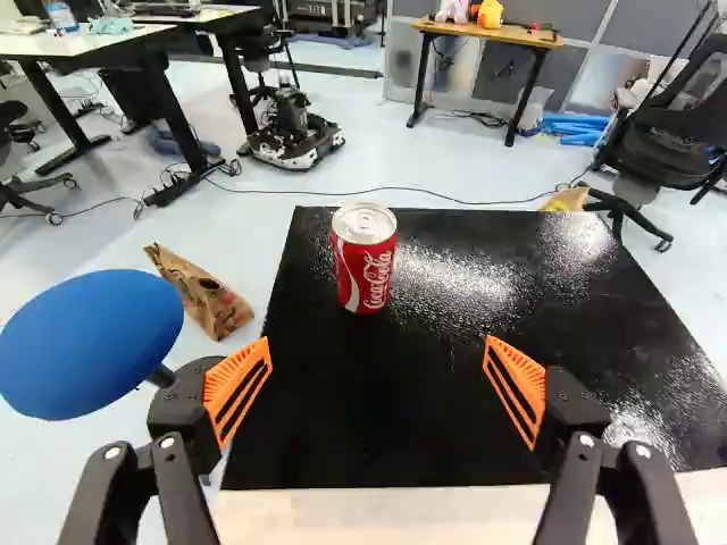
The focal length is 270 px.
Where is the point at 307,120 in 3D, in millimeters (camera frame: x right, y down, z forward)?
(-509, -1235, 2052)

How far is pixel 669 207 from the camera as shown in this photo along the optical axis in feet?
6.11

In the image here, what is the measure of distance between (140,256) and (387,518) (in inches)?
68.85

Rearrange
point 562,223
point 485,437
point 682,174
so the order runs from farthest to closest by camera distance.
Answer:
point 682,174
point 562,223
point 485,437

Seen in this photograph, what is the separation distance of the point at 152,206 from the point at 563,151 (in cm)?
313.8

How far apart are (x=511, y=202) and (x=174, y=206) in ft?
7.08

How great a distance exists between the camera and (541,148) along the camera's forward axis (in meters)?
2.34

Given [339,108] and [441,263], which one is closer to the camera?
[441,263]

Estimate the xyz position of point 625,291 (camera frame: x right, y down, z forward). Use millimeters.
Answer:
(307, 9, 327)

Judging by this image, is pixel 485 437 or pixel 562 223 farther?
pixel 562 223

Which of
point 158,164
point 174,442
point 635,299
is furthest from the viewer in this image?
point 158,164

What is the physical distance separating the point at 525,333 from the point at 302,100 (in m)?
2.12

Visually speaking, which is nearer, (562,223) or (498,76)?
(562,223)

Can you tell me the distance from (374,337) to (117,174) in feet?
8.35

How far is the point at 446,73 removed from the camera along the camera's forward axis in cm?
247.6

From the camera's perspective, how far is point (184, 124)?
1540mm

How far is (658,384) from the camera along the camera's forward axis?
0.26 meters

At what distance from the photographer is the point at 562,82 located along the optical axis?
7.678 ft

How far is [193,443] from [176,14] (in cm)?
219.9

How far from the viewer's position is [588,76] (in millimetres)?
2263

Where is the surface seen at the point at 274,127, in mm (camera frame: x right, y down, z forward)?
(-728, -1135, 1967)

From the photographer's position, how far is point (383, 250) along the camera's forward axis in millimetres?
230

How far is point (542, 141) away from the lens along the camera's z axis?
7.957 ft
